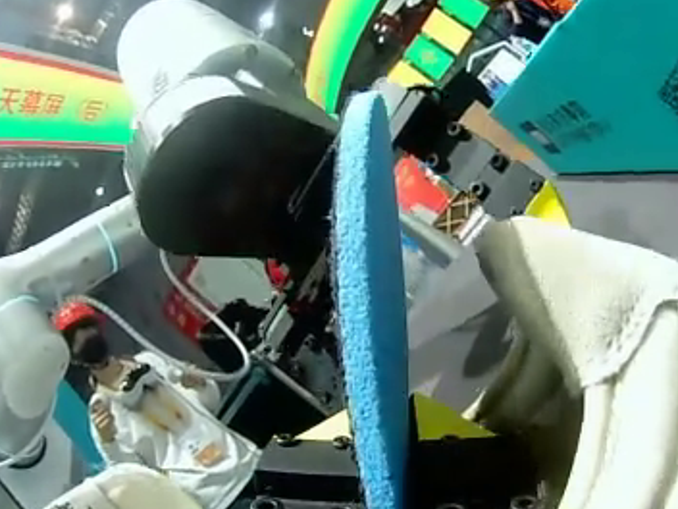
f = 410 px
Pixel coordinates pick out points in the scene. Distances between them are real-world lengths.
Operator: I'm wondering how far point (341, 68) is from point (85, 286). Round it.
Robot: 714 cm.
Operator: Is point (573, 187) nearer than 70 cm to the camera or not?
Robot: Yes.
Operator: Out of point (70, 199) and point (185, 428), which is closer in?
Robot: Point (185, 428).
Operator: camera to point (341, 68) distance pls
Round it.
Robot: 682 cm.
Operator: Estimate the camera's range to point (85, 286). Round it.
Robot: 54 cm.
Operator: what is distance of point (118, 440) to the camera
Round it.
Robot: 128 cm.
